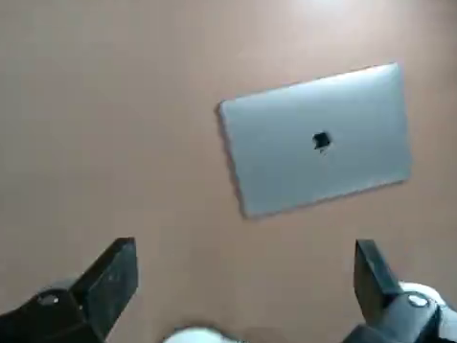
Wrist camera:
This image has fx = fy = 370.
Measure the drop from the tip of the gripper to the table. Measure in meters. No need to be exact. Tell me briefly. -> To bring its tips level with the table, the hand must descend 0.45 m.
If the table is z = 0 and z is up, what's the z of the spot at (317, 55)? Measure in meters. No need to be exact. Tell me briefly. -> The spot at (317, 55) is 0.00 m above the table.
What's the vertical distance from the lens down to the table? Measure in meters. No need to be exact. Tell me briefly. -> The camera is 0.59 m above the table.
